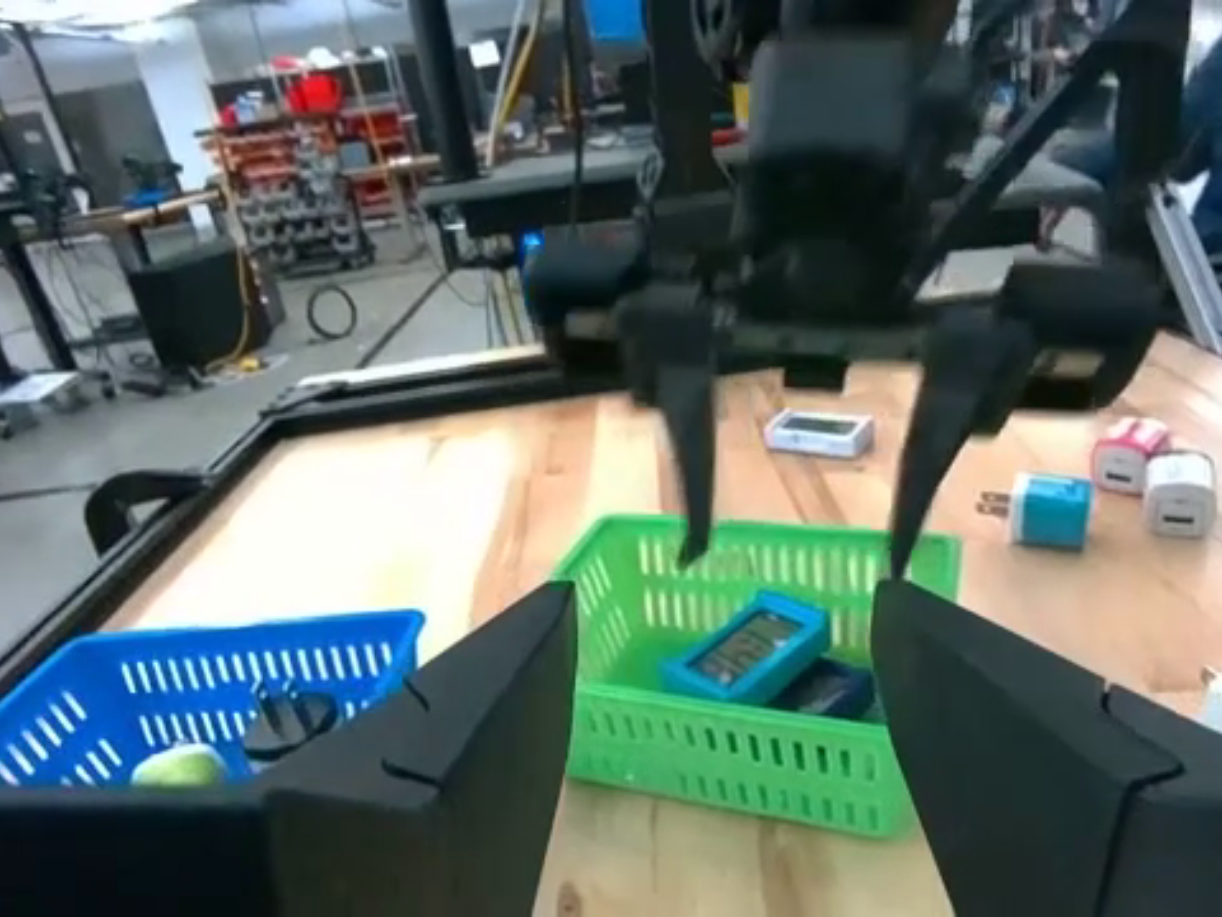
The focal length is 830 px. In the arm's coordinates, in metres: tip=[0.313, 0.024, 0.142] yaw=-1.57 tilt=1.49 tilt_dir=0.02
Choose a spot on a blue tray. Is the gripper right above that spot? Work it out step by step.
Blue tray: at (133, 691)
Where the gripper would land: below the picture
Gap right in the picture ≈ -0.242 m
Gap up in the picture ≈ 0.168 m
Picture right, in the arm's axes = (cos(yaw), sin(yaw)) = (cos(-1.57), sin(-1.57)) = (0.001, -1.000)
Picture up, in the arm's axes = (-sin(yaw), cos(yaw)) = (1.000, 0.001)
Move = gap right × picture right + gap up × picture up = -0.242 × (0.001, -1.000) + 0.168 × (1.000, 0.001) = (0.168, 0.242) m
Goal = tip + move = (0.313, 0.024) + (0.168, 0.242) = (0.481, 0.266) m
Distance to move = √(0.168² + 0.242²) = 0.295 m
Lined up (within 0.02 m)? 0.295 ≥ 0.02, so no
